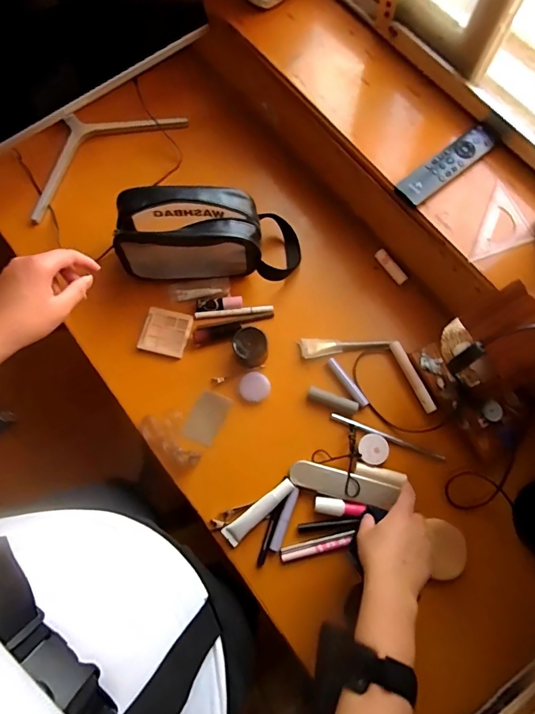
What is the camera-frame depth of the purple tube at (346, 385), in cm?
66.5
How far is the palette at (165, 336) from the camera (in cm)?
69.4
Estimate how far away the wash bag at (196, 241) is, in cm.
66.8
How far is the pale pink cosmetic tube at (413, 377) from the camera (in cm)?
66.5
